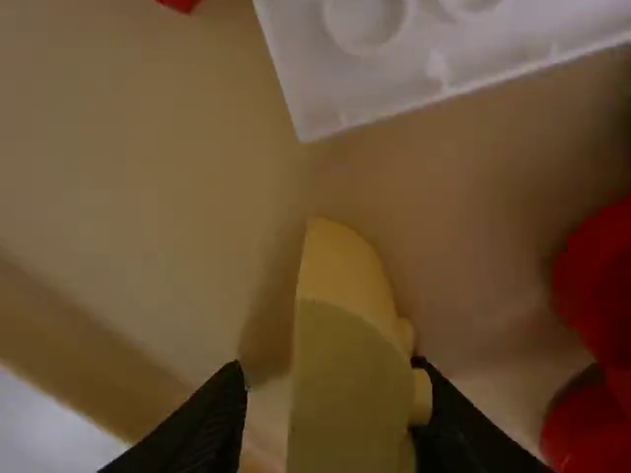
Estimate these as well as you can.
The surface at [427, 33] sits 61 mm from the camera.
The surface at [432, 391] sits 73 mm from the camera.
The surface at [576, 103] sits 74 mm from the camera.
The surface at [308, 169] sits 81 mm from the camera.
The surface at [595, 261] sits 72 mm from the camera.
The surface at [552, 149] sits 77 mm from the camera.
